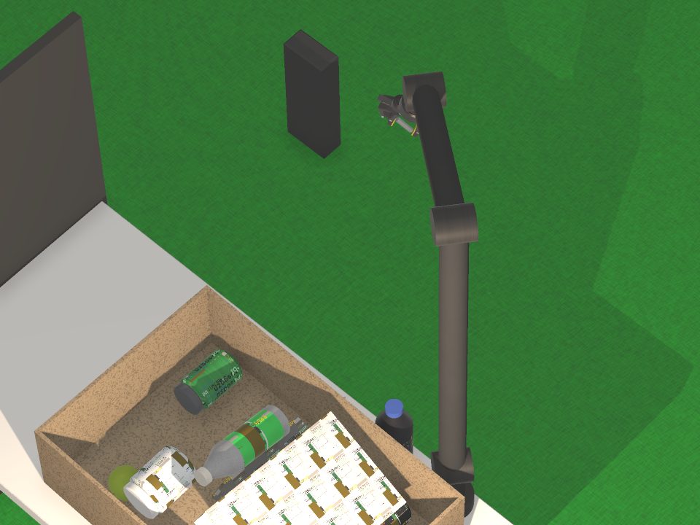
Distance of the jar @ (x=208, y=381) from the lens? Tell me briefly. 5.15 m.
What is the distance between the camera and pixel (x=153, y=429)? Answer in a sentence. It's roughly 5.18 m from the lens.
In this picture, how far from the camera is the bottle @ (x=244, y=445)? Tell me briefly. 4.96 m.
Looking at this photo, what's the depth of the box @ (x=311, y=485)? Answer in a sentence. It's roughly 4.90 m from the lens.
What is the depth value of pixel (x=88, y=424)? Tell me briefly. 5.10 m, roughly.
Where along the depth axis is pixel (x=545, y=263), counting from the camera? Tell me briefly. Looks like 6.11 m.
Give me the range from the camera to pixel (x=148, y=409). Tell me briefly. Around 5.20 m.
